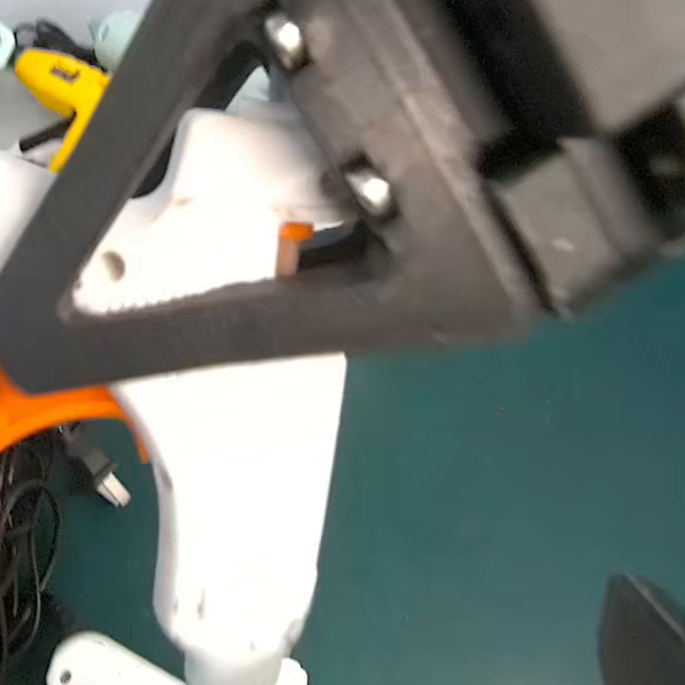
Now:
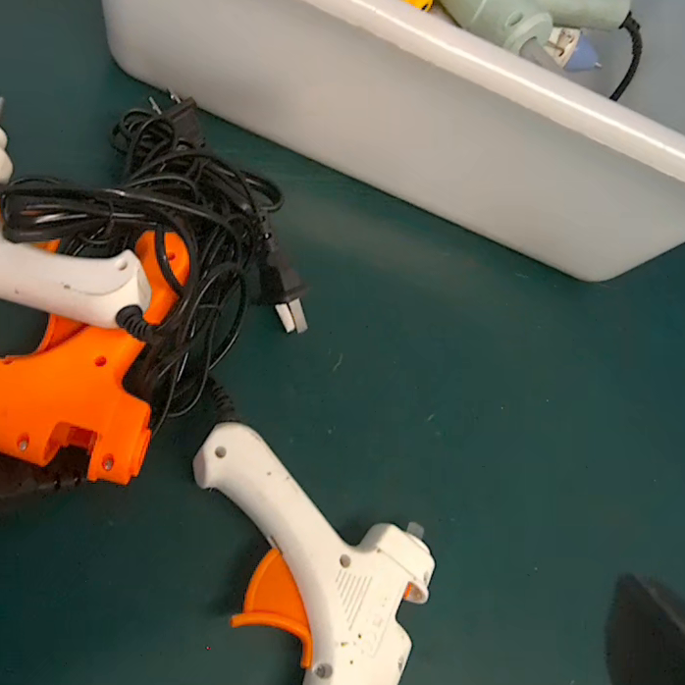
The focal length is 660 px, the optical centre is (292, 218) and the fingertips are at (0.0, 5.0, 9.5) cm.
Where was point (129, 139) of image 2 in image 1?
out of view
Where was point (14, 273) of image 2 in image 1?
out of view
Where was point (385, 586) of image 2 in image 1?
out of view
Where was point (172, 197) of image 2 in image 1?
out of view
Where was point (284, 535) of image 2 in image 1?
out of view
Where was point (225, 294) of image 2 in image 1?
[33, 512]
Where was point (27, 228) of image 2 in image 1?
out of view
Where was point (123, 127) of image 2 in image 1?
out of view
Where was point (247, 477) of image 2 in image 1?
out of view
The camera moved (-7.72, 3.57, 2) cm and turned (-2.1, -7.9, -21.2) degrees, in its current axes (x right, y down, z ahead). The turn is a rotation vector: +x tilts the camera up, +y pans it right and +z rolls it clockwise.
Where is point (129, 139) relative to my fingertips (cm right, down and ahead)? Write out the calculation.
Match in image 1: out of view, so can't triangulate
Depth by eye ≈ 32.7 cm
Right of the camera ≈ -8.1 cm
Down from the camera ≈ -3.6 cm
From the fingertips = (right, down, depth) - fingertips = (-8.1, -3.6, 32.7) - (0.0, 5.0, 9.5) = (-8.1, -8.6, 23.2) cm
Between the fingers? no
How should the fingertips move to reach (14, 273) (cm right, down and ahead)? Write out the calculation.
Match in image 1: out of view, so can't triangulate
Depth by eye ≈ 25.9 cm
Right of the camera ≈ -10.9 cm
Down from the camera ≈ 2.0 cm
From the fingertips = (right, down, depth) - fingertips = (-10.9, 2.0, 25.9) - (0.0, 5.0, 9.5) = (-10.9, -3.0, 16.4) cm
Between the fingers? no
